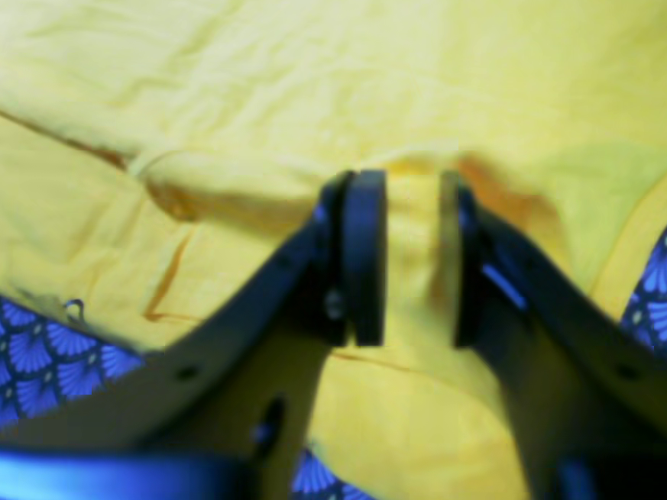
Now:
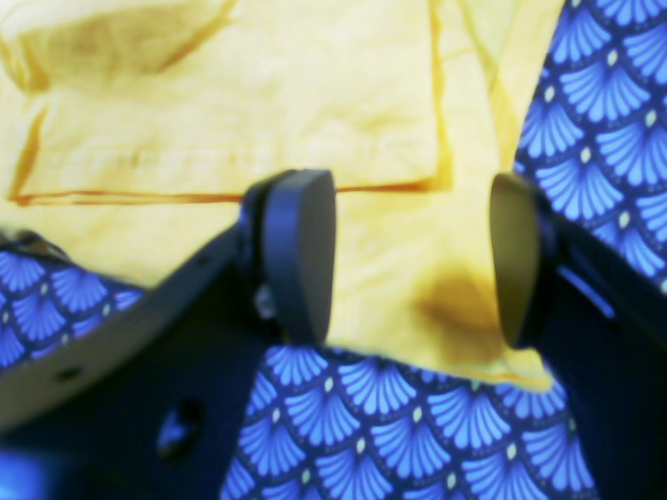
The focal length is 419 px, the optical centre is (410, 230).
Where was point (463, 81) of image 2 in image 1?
hidden
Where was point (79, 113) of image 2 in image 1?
[217, 246]
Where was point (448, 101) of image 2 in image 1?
hidden
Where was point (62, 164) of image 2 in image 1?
[194, 290]
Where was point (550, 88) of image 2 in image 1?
[644, 313]
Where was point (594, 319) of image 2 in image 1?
on the gripper
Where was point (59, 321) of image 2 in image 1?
hidden
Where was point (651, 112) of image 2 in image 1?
out of view
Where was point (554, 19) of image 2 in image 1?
[654, 254]
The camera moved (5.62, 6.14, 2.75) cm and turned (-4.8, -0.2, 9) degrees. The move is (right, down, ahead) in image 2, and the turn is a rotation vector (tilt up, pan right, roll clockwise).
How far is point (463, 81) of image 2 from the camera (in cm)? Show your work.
In image 1: hidden, so can't triangulate
Depth by eye ≈ 15.9 cm
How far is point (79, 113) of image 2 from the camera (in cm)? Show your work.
In image 1: (217, 246)
Lens distortion: small
With the camera's turn undone = (217, 246) rotated by (4.8, 0.2, -9) degrees = (221, 241)
Disparity in x = 221 - 79 = 142 px
Pixels from centre = 221 - 410 = -189 px
Depth = (focal length · move right - pixels from centre · move ahead) / disparity = (419 · 5.62 - (-189) · 2.75) / 142 = (2354.78 - (-519.75)) / 142 = 2874.53 / 142 = 20.2 cm
